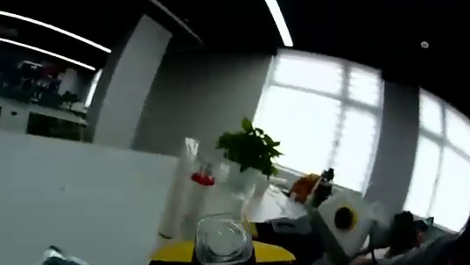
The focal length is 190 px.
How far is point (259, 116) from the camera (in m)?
2.631
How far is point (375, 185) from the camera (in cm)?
171.6
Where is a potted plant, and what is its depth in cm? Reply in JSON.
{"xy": [249, 149], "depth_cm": 99.4}
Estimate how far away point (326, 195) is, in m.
0.768
